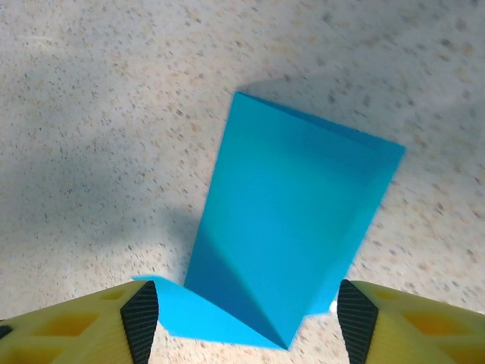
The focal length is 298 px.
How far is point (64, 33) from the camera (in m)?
0.24
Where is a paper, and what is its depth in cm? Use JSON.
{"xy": [295, 220], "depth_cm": 15.5}
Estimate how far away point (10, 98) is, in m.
0.31
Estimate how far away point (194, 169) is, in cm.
19.4
